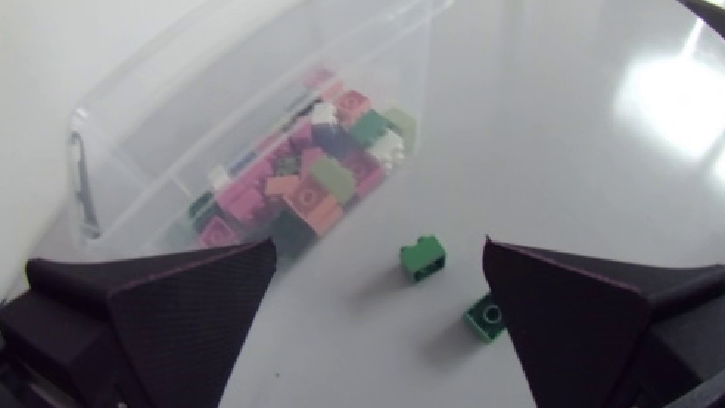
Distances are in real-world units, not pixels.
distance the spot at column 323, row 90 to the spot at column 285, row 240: 5.2 inches.
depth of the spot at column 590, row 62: 14.1 inches.
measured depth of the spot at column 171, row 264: 2.6 inches.
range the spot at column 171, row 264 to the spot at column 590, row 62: 20.0 inches.
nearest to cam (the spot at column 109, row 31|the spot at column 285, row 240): The spot at column 285, row 240.
